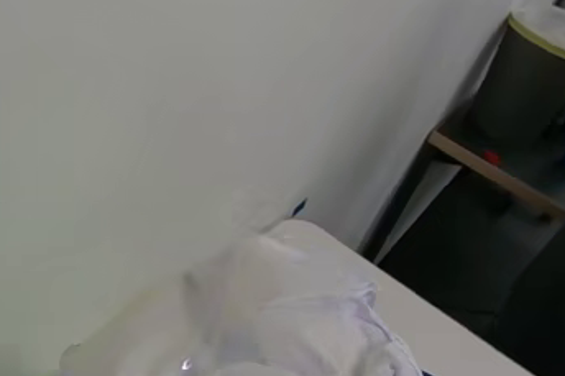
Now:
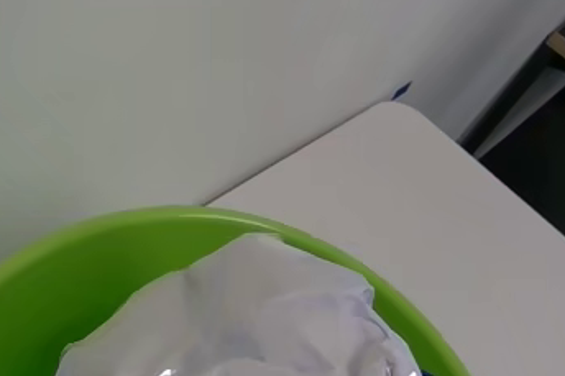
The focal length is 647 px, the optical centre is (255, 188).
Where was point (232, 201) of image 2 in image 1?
hidden
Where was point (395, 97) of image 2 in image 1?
[294, 215]
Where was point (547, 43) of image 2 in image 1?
[429, 141]
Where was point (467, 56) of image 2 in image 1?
[355, 168]
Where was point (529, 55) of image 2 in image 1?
[415, 153]
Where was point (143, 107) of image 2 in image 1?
[72, 267]
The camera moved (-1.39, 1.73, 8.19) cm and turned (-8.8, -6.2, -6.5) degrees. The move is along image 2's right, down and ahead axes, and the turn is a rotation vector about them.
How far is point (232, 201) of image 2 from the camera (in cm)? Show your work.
In image 1: hidden, so can't triangulate
Depth ≈ 50.1 cm
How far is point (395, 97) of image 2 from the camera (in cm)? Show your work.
In image 1: (294, 215)
Lens distortion: small
Without the rotation = (294, 215) rotated by (8.8, 6.2, 6.5) degrees = (368, 124)
Parallax in x = 368 - 395 = -27 px
Pixels from centre = 368 - 255 = 113 px
Depth = (focal length * move right - pixels from centre * move ahead) / parallax = (647 * (-1.39) - 113 * 8.19) / (-27) = (-899.33 - 925.47) / (-27) = -1824.8 / (-27) = 67.6 cm
